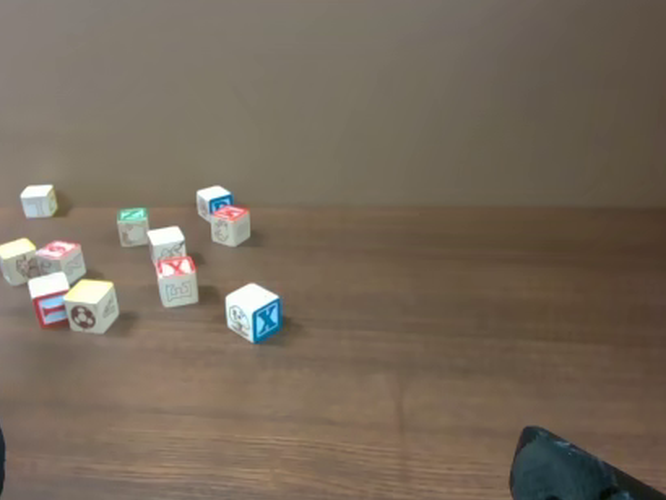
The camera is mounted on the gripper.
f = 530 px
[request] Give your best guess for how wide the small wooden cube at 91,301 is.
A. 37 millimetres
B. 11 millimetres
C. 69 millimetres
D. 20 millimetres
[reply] A
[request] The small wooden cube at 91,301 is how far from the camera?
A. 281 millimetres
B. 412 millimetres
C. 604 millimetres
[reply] B
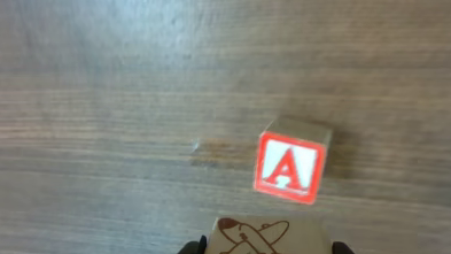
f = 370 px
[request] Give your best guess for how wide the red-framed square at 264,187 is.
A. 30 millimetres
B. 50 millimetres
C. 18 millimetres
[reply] A
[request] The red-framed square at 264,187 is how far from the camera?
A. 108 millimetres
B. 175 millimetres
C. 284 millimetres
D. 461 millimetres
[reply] B
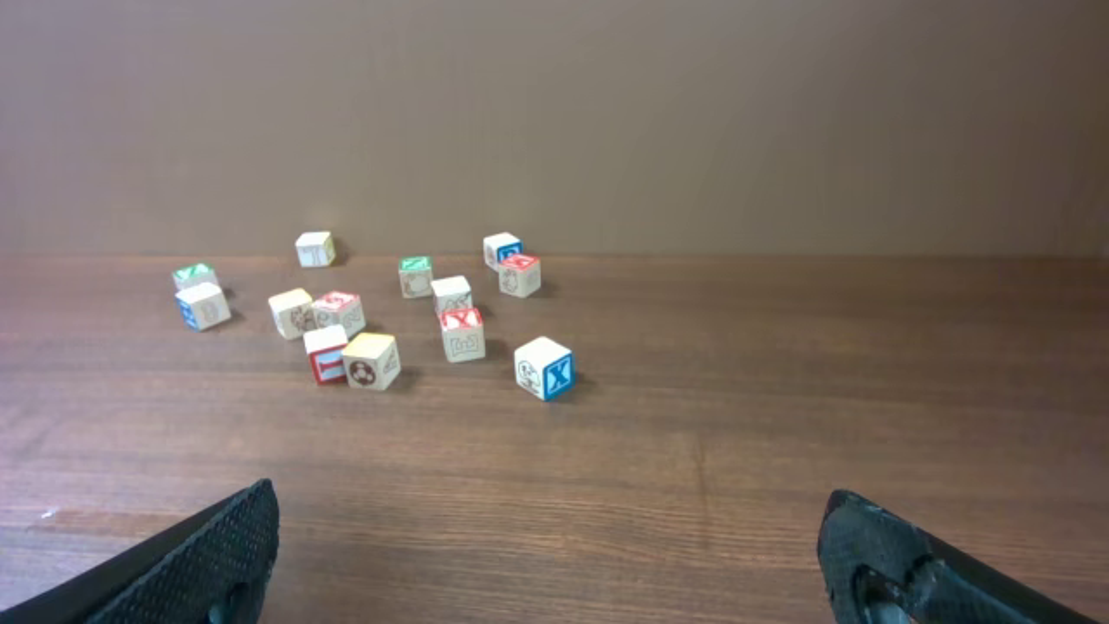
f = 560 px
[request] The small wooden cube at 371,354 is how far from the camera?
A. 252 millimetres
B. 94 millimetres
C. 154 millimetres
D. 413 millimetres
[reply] D
